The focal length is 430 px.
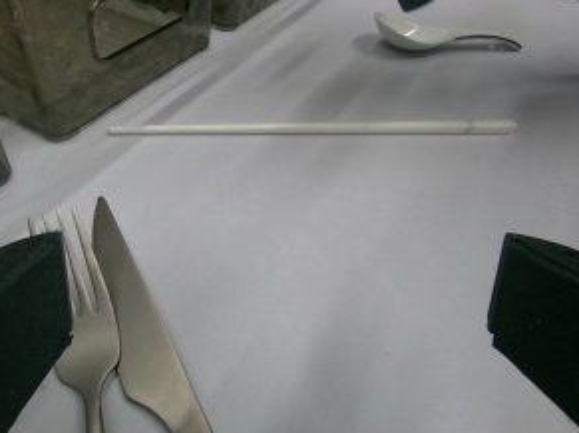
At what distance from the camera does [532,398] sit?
0.163m

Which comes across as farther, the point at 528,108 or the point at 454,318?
the point at 528,108

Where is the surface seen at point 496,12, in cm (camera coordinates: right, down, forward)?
(19.6, -19.6, 43.7)

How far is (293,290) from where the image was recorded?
6.96 inches

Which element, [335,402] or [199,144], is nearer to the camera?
[335,402]

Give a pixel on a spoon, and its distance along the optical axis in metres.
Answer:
[444,34], 0.359 metres

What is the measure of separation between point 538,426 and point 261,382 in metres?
0.095

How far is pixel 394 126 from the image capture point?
272 mm

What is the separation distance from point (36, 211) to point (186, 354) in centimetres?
9.9

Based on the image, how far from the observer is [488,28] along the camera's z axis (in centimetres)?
40.5

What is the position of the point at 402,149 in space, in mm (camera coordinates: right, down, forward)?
(64, -38, 257)

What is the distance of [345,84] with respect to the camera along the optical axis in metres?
0.300

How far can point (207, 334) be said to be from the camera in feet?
0.514

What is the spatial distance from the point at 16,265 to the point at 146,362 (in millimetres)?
90

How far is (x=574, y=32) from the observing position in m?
0.422

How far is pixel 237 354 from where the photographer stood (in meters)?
0.153

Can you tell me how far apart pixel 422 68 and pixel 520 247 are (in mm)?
286

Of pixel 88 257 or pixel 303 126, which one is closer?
pixel 88 257
